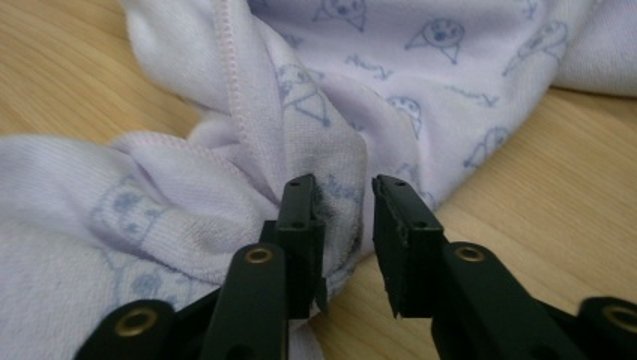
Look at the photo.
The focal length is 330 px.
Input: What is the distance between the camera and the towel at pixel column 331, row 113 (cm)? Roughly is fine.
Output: 11 cm
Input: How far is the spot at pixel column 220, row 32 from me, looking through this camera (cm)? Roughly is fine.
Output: 12 cm
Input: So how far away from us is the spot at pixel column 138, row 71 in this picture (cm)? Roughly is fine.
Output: 17 cm
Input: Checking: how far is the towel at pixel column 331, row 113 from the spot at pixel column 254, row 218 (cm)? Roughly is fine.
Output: 4 cm
